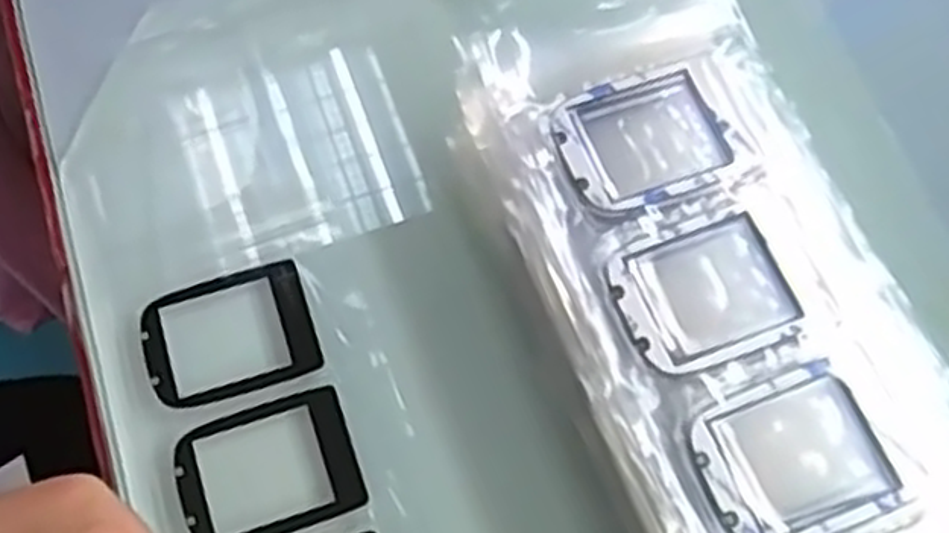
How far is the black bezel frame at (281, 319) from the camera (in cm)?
30.9
